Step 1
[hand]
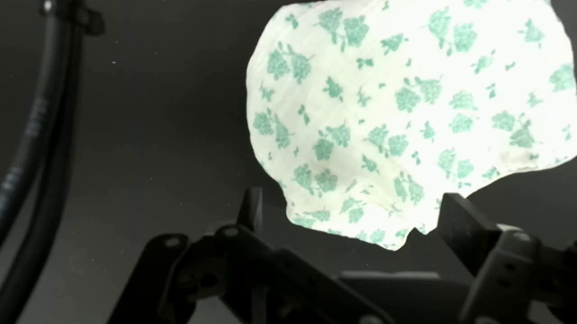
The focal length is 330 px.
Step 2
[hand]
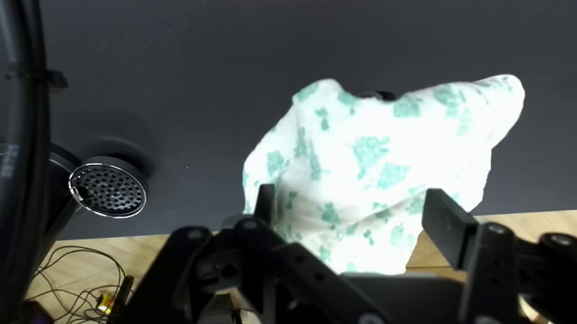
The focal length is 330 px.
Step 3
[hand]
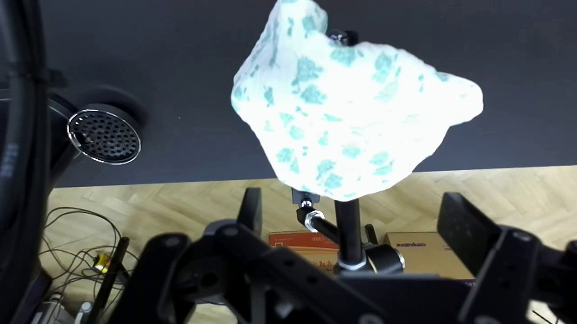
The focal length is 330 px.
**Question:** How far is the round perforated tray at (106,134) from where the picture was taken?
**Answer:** ~443 millimetres

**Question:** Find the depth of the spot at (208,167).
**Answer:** ~527 millimetres

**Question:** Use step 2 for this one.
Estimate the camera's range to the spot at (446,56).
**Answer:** ~361 millimetres

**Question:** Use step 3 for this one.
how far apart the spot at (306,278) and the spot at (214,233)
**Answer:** ~42 millimetres

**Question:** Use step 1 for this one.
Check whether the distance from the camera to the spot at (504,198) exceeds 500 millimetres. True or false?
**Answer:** false

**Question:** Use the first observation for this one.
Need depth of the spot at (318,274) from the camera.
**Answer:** ~88 millimetres

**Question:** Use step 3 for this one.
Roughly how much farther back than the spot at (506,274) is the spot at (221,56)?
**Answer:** ~316 millimetres

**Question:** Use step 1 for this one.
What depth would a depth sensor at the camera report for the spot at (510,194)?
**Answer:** ~254 millimetres

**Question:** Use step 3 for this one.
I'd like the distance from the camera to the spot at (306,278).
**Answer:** ~86 millimetres

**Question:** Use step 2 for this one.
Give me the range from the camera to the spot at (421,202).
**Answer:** ~169 millimetres

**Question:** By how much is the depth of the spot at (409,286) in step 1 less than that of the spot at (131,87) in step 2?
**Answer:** 271 millimetres

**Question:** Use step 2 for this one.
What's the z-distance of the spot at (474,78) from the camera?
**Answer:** ~380 millimetres

